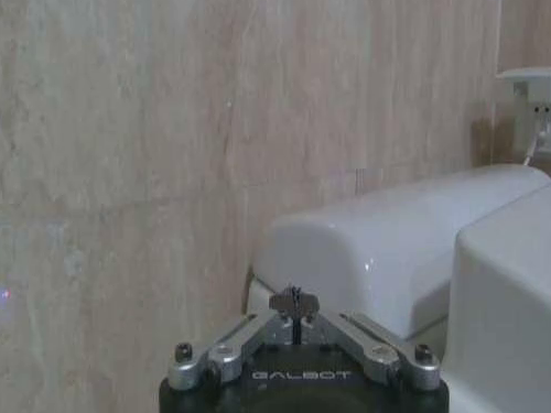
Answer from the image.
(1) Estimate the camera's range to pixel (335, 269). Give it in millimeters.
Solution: around 291 millimeters
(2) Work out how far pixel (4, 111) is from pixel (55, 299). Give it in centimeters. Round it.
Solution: around 11 centimeters
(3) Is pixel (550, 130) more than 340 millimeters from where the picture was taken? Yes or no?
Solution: yes
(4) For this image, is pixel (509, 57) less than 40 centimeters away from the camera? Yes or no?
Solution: no
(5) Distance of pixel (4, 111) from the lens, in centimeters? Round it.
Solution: around 24 centimeters
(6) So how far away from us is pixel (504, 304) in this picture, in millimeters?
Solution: around 209 millimeters
